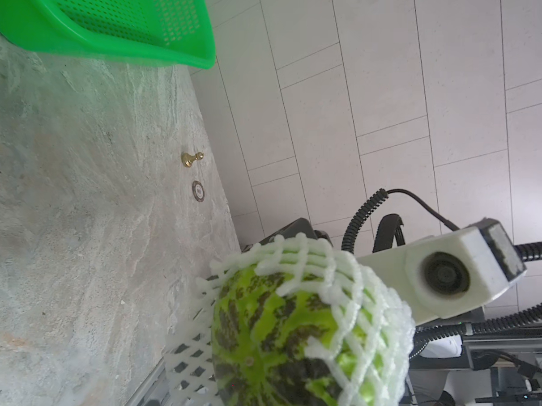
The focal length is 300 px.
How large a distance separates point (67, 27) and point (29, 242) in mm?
181

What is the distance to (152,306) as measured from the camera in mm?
392

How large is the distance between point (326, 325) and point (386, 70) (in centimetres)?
61.7

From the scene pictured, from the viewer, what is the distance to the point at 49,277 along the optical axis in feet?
0.886

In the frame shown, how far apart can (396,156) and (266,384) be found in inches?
24.65

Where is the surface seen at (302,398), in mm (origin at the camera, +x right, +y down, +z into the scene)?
(9, 56, 88)

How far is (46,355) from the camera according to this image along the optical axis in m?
0.249

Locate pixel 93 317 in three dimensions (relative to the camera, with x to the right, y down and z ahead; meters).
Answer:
(-0.199, 0.120, 0.304)

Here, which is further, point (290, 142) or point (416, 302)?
point (290, 142)

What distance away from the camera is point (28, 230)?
0.862 feet

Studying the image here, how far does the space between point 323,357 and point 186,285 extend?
42.8 centimetres

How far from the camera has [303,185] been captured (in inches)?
28.15

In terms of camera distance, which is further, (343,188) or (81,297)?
(343,188)

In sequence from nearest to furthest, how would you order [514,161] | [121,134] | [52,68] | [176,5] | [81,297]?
1. [81,297]
2. [52,68]
3. [121,134]
4. [176,5]
5. [514,161]

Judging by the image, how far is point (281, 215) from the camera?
0.749 m

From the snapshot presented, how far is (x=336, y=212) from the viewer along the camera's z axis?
713mm

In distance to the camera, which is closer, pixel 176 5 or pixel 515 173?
pixel 176 5

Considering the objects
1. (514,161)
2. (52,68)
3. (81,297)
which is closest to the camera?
(81,297)

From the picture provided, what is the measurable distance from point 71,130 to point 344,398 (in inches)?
14.92

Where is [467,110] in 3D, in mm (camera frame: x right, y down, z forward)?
(346, -150, 603)

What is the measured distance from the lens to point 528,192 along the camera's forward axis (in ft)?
2.014

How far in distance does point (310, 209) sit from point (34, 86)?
1.829 feet

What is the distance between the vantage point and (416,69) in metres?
0.606
